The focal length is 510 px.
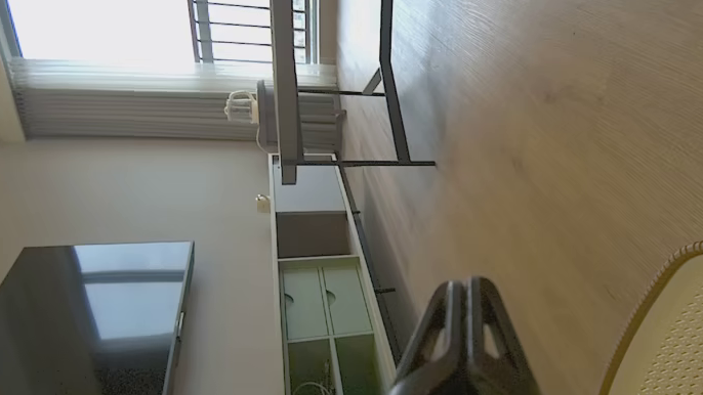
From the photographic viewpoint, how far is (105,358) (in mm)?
2019

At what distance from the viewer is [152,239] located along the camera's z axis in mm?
2882

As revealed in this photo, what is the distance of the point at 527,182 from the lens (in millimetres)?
1003

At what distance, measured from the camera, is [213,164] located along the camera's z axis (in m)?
3.658

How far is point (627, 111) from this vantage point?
67.8 centimetres

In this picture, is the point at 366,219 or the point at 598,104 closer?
the point at 598,104

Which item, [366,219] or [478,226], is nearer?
[478,226]

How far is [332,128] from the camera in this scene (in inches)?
148.14

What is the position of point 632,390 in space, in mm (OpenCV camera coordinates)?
(271, 190, 448)

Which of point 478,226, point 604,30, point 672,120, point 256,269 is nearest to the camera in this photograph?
point 672,120

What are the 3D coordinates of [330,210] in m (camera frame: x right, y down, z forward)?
(-0.093, 0.061, 2.432)

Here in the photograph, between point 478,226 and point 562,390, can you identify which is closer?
point 562,390

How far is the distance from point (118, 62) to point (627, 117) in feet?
12.880

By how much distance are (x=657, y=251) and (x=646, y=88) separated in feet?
0.741

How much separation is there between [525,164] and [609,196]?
0.979 feet

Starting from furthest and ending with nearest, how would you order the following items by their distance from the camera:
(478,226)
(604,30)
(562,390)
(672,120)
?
(478,226) → (562,390) → (604,30) → (672,120)

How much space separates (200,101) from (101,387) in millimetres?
2365

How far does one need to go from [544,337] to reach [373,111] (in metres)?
1.856

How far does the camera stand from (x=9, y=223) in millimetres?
2955

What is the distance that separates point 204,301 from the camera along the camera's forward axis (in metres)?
2.474

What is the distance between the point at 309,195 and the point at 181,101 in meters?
1.748

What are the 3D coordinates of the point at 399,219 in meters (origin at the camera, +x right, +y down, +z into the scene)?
(0.199, 0.093, 2.147)

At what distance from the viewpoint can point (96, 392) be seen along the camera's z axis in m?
1.886
